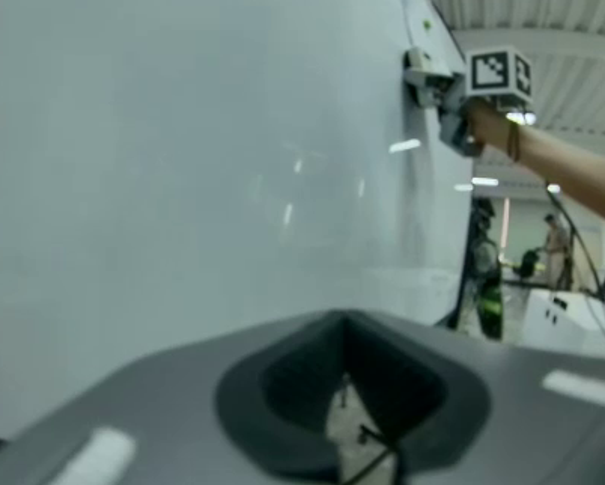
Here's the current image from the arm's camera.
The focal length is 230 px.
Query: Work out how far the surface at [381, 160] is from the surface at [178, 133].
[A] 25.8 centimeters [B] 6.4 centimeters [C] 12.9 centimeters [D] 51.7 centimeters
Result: [A] 25.8 centimeters
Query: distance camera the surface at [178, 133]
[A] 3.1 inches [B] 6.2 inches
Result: [B] 6.2 inches
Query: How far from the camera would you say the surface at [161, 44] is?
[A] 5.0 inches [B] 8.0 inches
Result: [A] 5.0 inches
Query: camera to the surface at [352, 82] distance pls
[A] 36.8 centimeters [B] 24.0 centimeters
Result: [B] 24.0 centimeters
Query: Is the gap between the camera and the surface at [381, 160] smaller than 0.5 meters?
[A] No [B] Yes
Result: [B] Yes
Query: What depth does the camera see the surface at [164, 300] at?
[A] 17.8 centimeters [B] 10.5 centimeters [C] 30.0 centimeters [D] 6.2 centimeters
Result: [A] 17.8 centimeters
